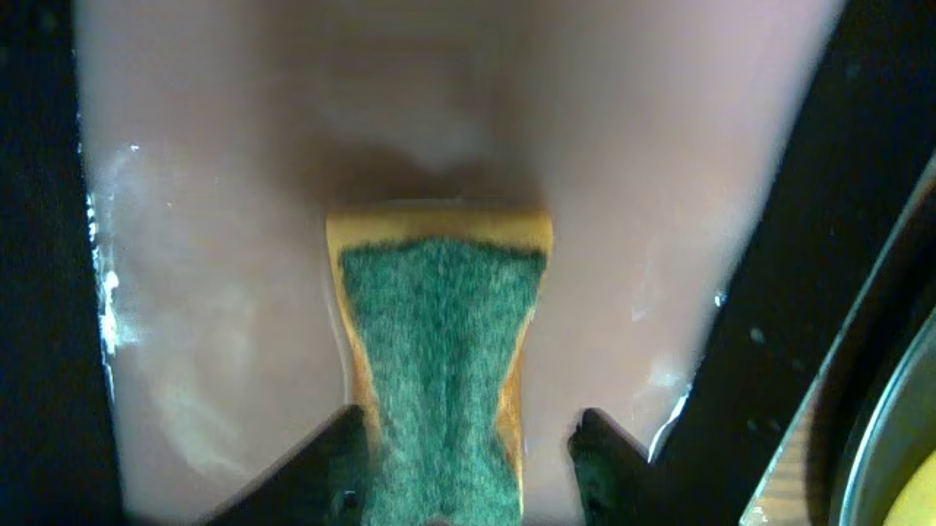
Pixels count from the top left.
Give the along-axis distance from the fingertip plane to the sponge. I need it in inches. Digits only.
0.2

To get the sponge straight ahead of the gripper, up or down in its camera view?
up

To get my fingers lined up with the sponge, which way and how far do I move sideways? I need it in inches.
left 0.2

